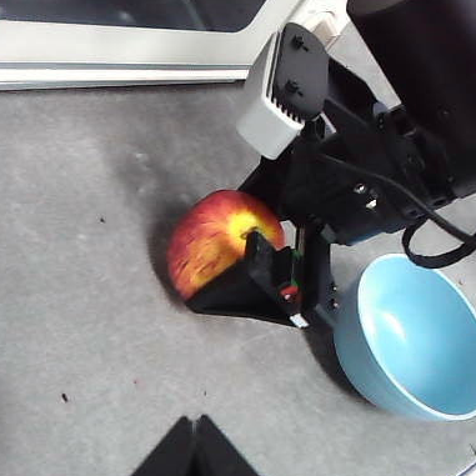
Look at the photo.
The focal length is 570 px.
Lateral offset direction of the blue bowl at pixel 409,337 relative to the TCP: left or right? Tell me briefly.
Confirmed: right.

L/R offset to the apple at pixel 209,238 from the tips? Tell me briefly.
Around 0.7 centimeters right.

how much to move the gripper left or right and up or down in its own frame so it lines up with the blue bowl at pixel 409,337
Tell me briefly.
The gripper should go 16.5 centimeters right and 11.6 centimeters down.

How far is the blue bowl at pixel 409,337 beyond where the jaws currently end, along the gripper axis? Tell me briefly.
The blue bowl at pixel 409,337 is 29.8 centimeters ahead.

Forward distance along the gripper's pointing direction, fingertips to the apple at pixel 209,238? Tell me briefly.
Approx. 21.7 centimeters.

